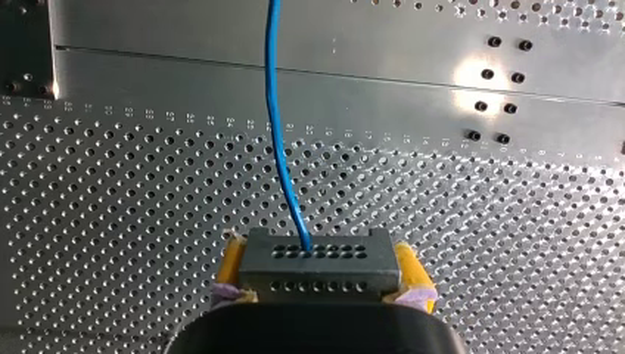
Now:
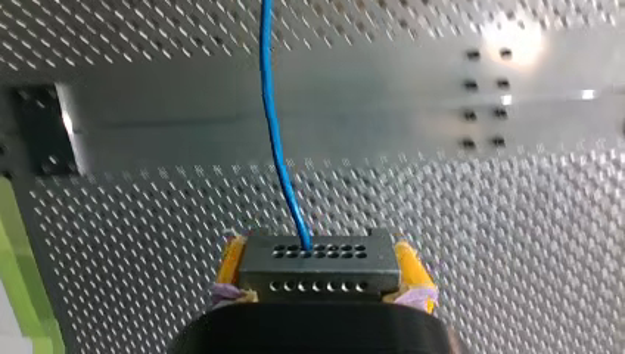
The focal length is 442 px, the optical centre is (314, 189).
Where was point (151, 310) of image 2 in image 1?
[106, 267]
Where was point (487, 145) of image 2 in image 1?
[491, 139]
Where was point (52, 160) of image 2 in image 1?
[26, 76]
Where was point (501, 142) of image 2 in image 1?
[507, 139]
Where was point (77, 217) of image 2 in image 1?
[43, 149]
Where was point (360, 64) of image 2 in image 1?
[380, 32]
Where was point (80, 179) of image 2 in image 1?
[54, 103]
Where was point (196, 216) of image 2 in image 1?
[178, 168]
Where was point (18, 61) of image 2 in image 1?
out of view
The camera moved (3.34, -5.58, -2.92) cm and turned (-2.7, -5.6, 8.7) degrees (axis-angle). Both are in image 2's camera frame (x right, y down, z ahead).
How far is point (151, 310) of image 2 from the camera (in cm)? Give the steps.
In image 1: (106, 267)
Lens distortion: small
Corrected for the turn = (106, 267) rotated by (2.7, 5.6, -8.7) degrees = (170, 269)
Parallax in y = 269 - 310 = -41 px
Pixels from centre = 269 - 189 = 80 px
Depth = (focal length * move down - pixels from centre * move ahead) / parallax = (442 * (-5.58) - 80 * (-2.92)) / (-41) = (-2466.36 - (-233.6)) / (-41) = -2232.76 / (-41) = 54.5 cm
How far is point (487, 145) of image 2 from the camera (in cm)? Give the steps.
In image 1: (491, 139)
Lens distortion: small
Corrected for the turn = (491, 139) rotated by (2.7, 5.6, -8.7) degrees = (533, 84)
Parallax in y = 84 - 145 = -61 px
Pixels from centre = 84 - 189 = -105 px
Depth = (focal length * move down - pixels from centre * move ahead) / parallax = (442 * (-5.58) - (-105) * (-2.92)) / (-61) = (-2466.36 - 306.6) / (-61) = -2772.96 / (-61) = 45.5 cm
